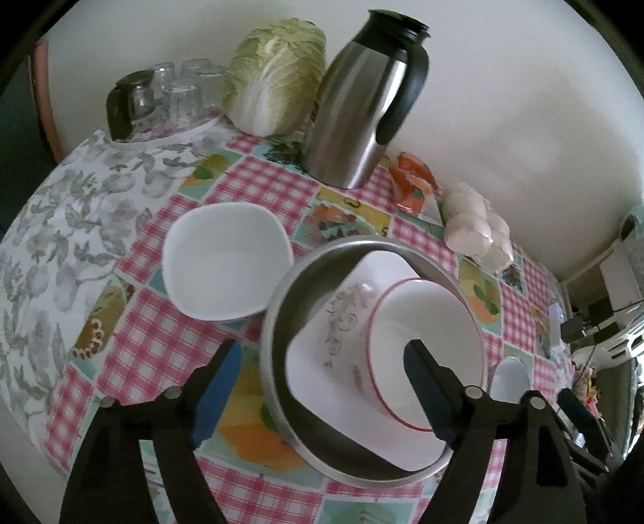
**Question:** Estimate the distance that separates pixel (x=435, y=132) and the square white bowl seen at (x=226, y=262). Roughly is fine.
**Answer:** 0.46 meters

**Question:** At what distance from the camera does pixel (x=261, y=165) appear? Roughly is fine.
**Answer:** 0.34 meters

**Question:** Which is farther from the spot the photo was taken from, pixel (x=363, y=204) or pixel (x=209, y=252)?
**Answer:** Pixel (x=363, y=204)

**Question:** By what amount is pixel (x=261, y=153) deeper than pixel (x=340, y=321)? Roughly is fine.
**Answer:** 0.14 meters

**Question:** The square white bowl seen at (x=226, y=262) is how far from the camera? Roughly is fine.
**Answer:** 0.25 meters

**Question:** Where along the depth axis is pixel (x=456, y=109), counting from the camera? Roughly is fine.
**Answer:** 0.34 meters

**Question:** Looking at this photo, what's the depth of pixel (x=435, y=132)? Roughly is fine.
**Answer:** 0.40 meters

